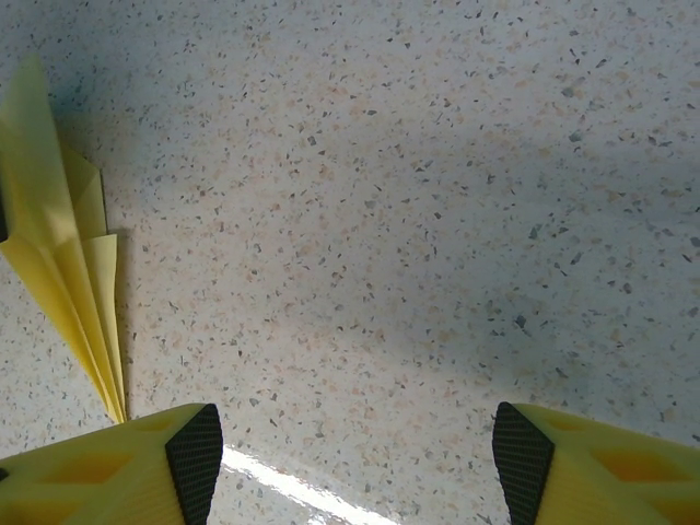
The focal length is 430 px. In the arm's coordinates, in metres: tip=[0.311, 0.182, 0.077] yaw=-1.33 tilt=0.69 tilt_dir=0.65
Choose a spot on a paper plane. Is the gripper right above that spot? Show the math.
Paper plane: pixel (66, 275)
Where the gripper would land: (416, 390)
Gap right in the image: about -0.173 m
Gap up in the image: about 0.052 m
Image right, in the arm's axes = (cos(yaw), sin(yaw)) = (cos(-1.33), sin(-1.33)) = (0.238, -0.971)
Image up, in the arm's axes = (-sin(yaw), cos(yaw)) = (0.971, 0.238)
Move = gap right * image right + gap up * image up = -0.173 * (0.238, -0.971) + 0.052 * (0.971, 0.238) = (0.009, 0.180) m
Goal = tip + move = (0.311, 0.182) + (0.009, 0.180) = (0.320, 0.362) m
Distance to move = sqrt(0.009^2 + 0.180^2) = 0.180 m
Lined up (within 0.02 m)? 0.180 >= 0.02, so no
